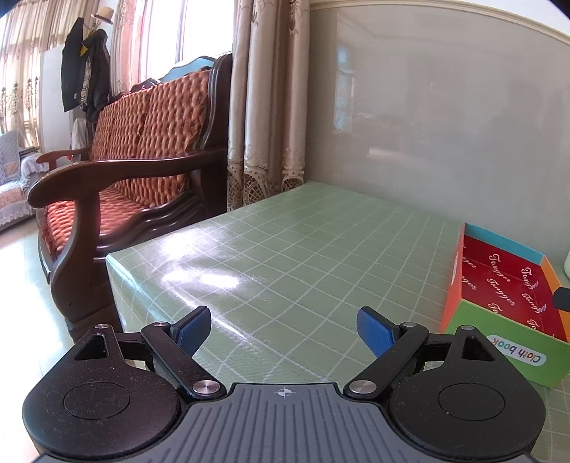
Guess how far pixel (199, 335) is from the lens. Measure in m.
0.113 m
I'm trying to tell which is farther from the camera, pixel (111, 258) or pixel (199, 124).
pixel (199, 124)
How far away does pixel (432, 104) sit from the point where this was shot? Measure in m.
0.474 m
